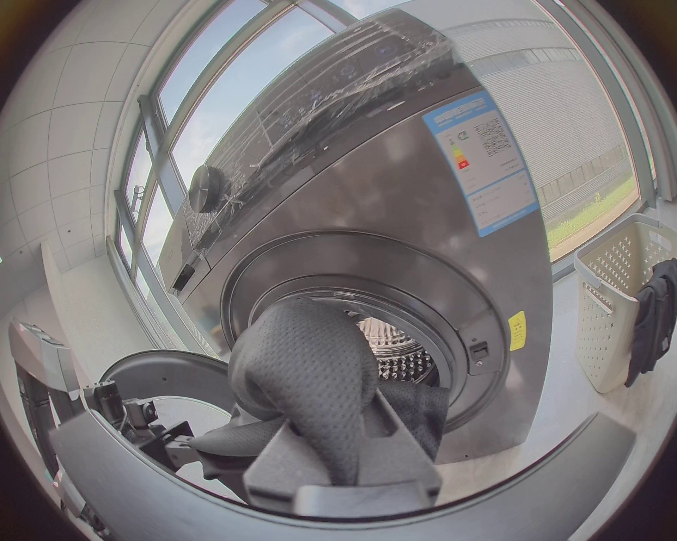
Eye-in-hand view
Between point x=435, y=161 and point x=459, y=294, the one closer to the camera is point x=435, y=161.
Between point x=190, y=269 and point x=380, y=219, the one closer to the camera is point x=380, y=219.
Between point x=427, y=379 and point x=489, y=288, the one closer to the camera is point x=489, y=288.
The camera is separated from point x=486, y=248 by 133 mm.
